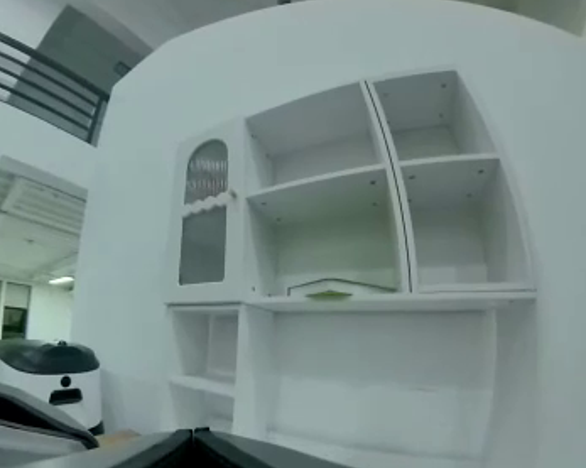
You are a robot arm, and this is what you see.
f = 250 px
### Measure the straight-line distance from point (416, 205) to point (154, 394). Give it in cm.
126.6

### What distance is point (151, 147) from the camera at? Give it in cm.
148.6

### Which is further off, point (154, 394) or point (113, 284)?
point (113, 284)

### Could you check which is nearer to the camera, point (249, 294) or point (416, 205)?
point (249, 294)

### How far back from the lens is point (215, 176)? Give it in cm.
84.5

